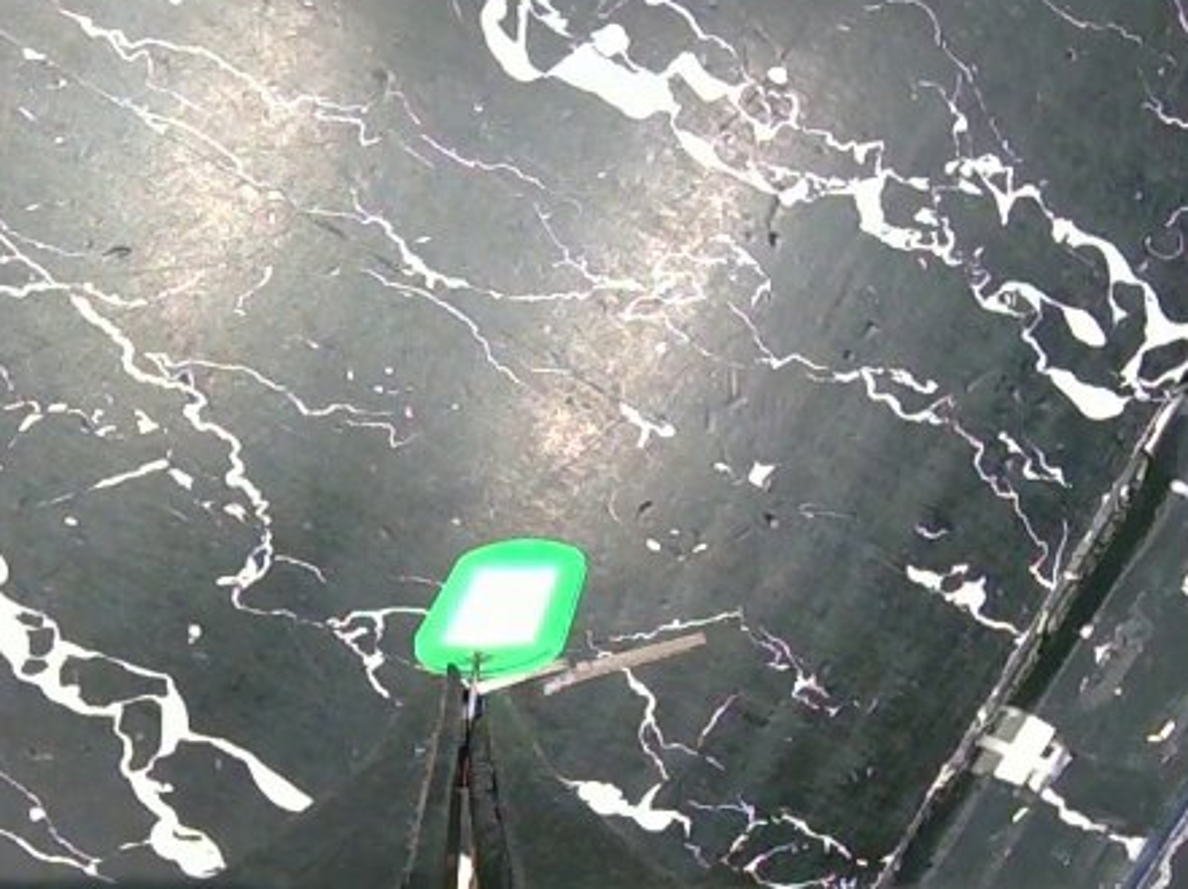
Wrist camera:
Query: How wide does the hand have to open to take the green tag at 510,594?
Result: I'd put it at 2.0 cm.
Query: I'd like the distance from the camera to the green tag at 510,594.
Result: Around 15.5 cm.
